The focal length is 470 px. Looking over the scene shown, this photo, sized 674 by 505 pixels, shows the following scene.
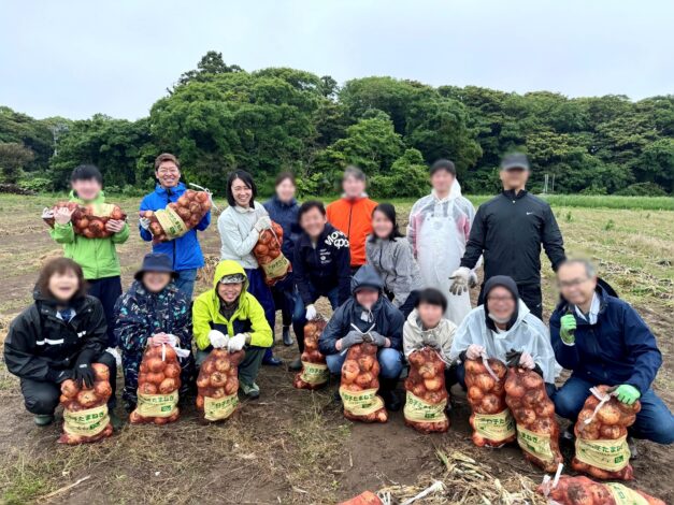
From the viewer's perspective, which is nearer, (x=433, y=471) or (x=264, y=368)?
(x=433, y=471)

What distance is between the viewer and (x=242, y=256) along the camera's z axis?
4371mm

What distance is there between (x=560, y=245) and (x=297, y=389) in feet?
8.69

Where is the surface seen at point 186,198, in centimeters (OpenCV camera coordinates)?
(-139, -50, 433)

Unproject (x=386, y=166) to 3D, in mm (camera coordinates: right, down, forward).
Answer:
(1908, -3340, 18062)

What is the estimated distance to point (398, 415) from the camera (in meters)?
3.93

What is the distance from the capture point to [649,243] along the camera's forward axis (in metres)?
12.0

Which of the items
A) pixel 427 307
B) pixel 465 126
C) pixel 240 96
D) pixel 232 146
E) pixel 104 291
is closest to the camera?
pixel 427 307

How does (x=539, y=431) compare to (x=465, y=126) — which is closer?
(x=539, y=431)

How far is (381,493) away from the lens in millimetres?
2791

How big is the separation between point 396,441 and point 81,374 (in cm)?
240

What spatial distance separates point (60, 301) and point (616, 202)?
91.8 feet

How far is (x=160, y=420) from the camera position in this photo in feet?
12.2

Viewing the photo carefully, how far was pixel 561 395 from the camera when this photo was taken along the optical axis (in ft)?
11.4

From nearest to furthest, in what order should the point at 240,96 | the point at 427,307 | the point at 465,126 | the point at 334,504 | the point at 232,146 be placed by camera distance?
1. the point at 334,504
2. the point at 427,307
3. the point at 465,126
4. the point at 232,146
5. the point at 240,96

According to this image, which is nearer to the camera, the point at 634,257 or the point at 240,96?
the point at 634,257

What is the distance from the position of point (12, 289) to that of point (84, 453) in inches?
234

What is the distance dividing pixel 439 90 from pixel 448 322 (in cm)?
3662

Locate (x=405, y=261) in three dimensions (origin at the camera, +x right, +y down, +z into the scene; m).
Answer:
(0.62, 0.08, 4.22)

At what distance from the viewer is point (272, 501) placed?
2.93m

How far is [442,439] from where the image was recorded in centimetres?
354

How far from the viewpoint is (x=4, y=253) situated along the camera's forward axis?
35.6 feet

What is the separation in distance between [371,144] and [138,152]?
14991 mm
